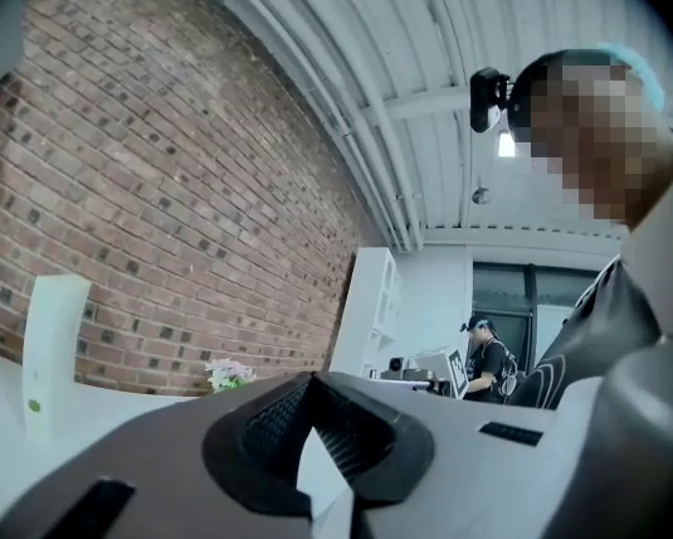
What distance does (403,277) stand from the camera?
103.22 inches

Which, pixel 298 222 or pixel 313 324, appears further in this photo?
pixel 313 324

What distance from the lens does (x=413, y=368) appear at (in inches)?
9.08

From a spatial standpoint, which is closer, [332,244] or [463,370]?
[463,370]

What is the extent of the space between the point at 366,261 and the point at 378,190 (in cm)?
77.6

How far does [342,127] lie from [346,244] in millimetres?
922

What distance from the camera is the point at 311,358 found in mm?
1243

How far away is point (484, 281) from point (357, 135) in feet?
8.370

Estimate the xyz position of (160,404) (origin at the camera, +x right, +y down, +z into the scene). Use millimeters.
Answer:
(-566, 445, 381)

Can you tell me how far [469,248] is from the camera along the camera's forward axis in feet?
8.081

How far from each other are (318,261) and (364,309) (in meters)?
0.505

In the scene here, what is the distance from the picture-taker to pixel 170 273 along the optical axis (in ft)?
1.687

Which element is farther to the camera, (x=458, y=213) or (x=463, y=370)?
(x=458, y=213)

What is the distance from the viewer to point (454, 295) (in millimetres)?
2279

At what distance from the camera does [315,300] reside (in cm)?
125.8

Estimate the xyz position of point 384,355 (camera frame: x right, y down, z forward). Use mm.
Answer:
(605, 1058, 2209)

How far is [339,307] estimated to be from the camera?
154.6 centimetres

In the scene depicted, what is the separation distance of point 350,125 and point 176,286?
1560 mm

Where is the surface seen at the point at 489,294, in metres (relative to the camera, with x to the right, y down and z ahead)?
(2.181, 0.324, 2.337)

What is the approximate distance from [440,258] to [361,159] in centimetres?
181.5

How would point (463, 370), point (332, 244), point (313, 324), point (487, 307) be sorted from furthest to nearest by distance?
point (487, 307) > point (332, 244) > point (313, 324) > point (463, 370)

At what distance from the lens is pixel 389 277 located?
5.284ft

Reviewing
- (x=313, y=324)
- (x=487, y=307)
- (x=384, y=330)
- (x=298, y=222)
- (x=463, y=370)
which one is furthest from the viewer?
(x=487, y=307)
